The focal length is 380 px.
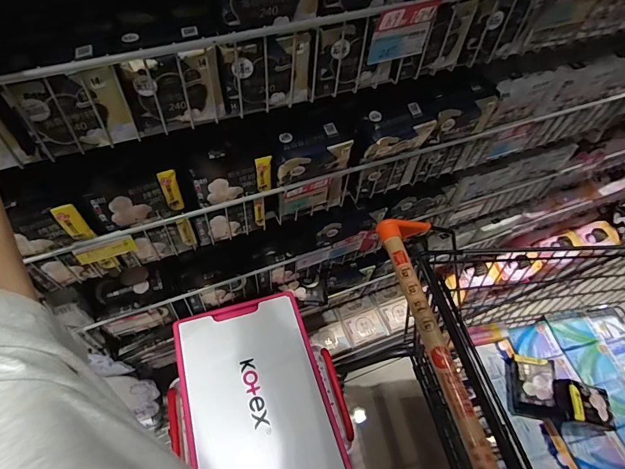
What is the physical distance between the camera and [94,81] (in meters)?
0.368

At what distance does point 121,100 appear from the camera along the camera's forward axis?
39.1 cm

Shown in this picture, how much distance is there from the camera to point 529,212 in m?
1.197

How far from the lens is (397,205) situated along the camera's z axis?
86.6 centimetres

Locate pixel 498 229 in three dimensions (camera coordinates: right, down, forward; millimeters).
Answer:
(549, -17, 1180)

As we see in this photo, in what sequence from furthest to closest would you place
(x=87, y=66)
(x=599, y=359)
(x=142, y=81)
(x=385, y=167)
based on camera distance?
(x=599, y=359) > (x=385, y=167) > (x=142, y=81) > (x=87, y=66)

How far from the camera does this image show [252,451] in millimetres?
715

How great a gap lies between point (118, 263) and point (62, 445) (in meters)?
0.474

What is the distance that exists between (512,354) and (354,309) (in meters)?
0.466

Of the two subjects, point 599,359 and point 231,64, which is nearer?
point 231,64

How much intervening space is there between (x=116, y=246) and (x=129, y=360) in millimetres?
418

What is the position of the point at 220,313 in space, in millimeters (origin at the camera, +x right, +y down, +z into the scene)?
(-209, 176, 855)

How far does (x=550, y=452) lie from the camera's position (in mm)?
922

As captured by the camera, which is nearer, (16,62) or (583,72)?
(16,62)

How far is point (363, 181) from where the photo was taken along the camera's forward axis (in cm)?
70.7

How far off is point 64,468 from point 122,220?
1.373 feet

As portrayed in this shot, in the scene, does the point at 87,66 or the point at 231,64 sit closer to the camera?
the point at 87,66

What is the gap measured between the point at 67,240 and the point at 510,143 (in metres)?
0.800

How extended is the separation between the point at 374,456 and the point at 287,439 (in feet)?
2.262

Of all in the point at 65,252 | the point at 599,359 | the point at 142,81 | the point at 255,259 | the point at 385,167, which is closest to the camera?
the point at 142,81

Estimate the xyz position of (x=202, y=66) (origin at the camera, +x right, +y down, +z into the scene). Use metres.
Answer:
(-0.120, -0.182, 0.408)

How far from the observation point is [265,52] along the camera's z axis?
1.383 feet

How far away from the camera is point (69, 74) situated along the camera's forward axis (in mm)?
355
